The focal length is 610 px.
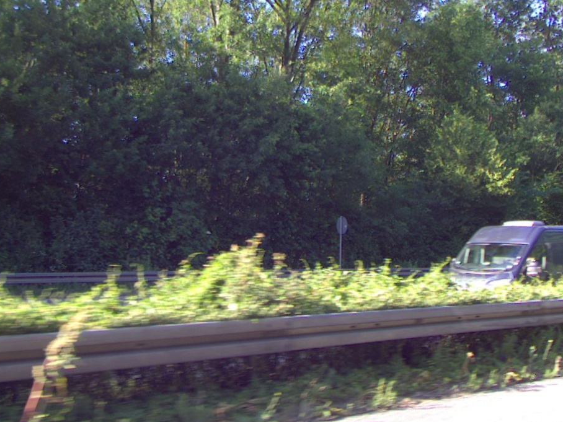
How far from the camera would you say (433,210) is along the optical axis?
35604 mm

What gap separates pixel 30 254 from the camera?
20440 millimetres

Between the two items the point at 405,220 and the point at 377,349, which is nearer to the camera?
the point at 377,349

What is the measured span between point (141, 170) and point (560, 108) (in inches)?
1158

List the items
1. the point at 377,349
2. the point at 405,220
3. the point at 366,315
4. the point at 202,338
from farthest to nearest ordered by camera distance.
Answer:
1. the point at 405,220
2. the point at 377,349
3. the point at 366,315
4. the point at 202,338

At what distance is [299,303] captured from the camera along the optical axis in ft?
19.8

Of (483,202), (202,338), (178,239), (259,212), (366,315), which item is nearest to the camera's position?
(202,338)

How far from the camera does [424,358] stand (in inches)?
272

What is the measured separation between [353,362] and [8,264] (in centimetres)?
1681

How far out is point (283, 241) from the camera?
2769 cm

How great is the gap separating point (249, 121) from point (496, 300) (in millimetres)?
18753

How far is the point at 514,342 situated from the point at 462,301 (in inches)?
54.5

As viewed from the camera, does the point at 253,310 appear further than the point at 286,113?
No

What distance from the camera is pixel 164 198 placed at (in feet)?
79.1

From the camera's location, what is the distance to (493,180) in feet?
114

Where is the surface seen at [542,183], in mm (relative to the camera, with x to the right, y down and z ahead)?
(16481, -1638, 41611)

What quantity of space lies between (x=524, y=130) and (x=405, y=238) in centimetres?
1474

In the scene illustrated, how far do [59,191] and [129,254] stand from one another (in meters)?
3.48

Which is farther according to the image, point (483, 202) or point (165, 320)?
point (483, 202)

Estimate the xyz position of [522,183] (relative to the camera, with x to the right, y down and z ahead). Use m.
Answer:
(14.61, -1.58, 39.83)

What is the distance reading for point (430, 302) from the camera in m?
6.77

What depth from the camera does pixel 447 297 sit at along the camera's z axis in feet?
22.9

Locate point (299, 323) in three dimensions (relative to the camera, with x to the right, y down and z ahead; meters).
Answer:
(0.16, 1.02, 5.75)
